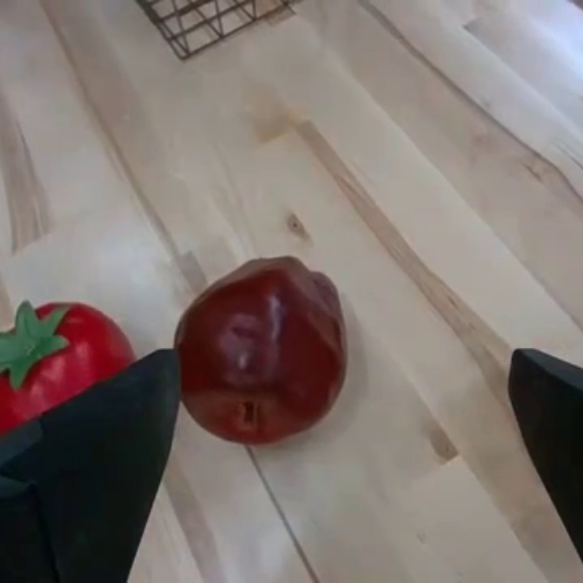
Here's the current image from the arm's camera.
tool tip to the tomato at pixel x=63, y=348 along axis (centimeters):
10.8
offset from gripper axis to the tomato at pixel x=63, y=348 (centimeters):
left by 11.7, down by 4.9
